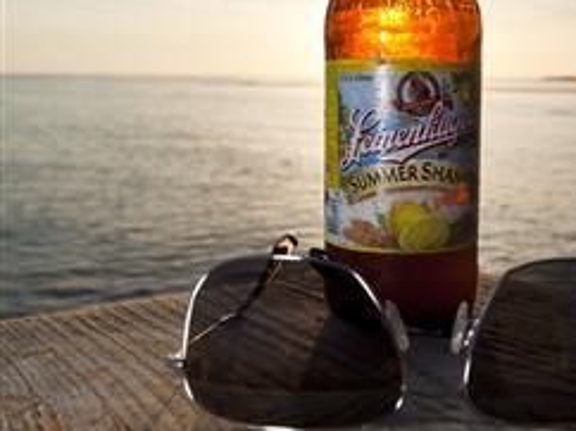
Prompt: depth from camera for the sunglasses at pixel (360,341)
Response: 30.0 cm

Prompt: depth from camera for the sunglass lens at pixel (289,353)
Response: 31.0 cm

Prompt: depth from camera for the beer bottle at pixel (403,53)
Response: 39.0 cm

Prompt: depth from camera for the spot at (391,108)
Response: 34.5 cm

Prompt: depth from camera for the spot at (460,282)
Response: 37.4 cm

Prompt: depth from camera for the spot at (362,244)
Response: 35.3 cm

